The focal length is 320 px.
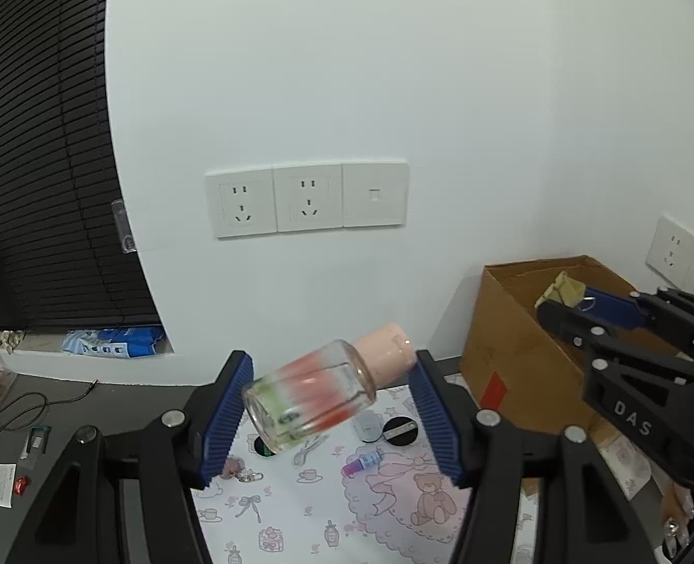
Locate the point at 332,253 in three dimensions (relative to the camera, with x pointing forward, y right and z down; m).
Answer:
(0.436, -0.020, -0.039)

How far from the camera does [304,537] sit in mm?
309

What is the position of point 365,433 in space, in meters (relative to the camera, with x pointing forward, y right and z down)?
(0.449, 0.030, 0.233)

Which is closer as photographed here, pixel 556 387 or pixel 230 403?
pixel 230 403

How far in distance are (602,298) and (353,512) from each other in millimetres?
385

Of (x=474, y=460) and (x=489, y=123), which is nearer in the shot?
(x=474, y=460)

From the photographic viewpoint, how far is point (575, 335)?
0.423 feet

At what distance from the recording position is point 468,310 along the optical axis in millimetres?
540

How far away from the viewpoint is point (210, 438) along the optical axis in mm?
68

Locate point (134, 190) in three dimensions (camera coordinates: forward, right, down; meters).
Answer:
(0.334, -0.277, -0.119)

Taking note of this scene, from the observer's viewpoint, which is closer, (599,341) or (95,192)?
(599,341)

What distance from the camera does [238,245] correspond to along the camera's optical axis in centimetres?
40.6

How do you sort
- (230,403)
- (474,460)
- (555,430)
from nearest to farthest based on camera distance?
1. (474,460)
2. (230,403)
3. (555,430)

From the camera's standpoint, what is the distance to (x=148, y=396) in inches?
19.34

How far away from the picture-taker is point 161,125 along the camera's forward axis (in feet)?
0.99

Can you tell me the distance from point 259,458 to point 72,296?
459 millimetres

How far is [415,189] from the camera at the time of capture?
406mm

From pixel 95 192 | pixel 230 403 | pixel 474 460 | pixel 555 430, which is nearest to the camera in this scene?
pixel 474 460

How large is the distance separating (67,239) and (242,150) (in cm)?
36.1

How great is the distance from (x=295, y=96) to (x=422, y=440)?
20.07 inches

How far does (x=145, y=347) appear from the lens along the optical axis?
17.84 inches

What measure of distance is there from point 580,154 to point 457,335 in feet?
1.36

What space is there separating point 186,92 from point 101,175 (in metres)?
0.20
